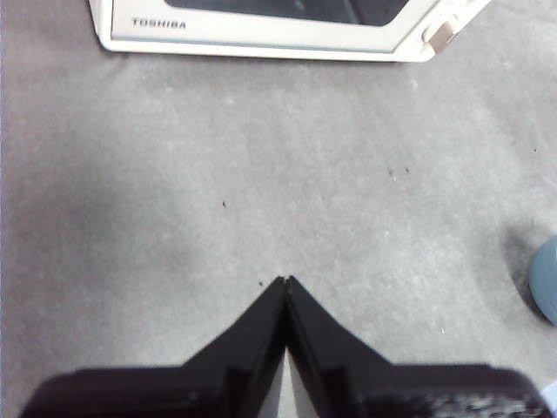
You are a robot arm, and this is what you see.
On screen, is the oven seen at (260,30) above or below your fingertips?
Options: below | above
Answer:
above
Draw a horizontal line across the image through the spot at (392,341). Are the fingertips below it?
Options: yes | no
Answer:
no
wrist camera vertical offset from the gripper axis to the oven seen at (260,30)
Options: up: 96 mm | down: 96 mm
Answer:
up: 96 mm
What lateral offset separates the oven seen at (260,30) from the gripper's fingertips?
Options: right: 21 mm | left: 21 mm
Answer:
left: 21 mm
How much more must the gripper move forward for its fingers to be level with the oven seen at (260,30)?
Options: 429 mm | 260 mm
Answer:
260 mm
